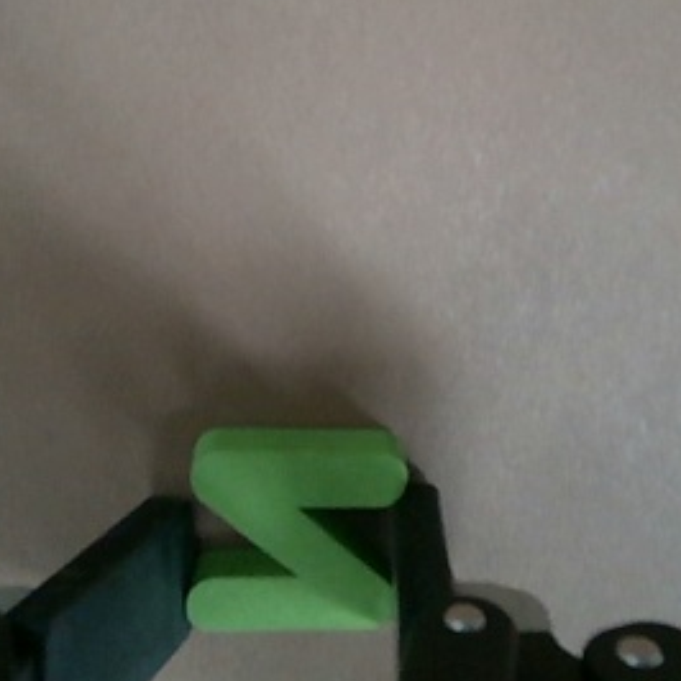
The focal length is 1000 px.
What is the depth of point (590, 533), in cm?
16.2
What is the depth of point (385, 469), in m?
0.14
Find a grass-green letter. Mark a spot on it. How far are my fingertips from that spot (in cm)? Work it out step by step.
Where the fingertips would meet: at (281, 575), depth ≈ 16.4 cm
Grass-green letter: at (293, 533), depth ≈ 14.6 cm
Ahead = object depth - fingertip depth = 14.6 - 16.4 = -1.8 cm
Right of the fingertips ≈ 0.3 cm
Down from the fingertips ≈ -1.3 cm
Distance = √(ahead² + right² + down²) = √((-1.8)² + 0.3² + (-1.3)²) = 2.2 cm
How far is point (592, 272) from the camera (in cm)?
15.4
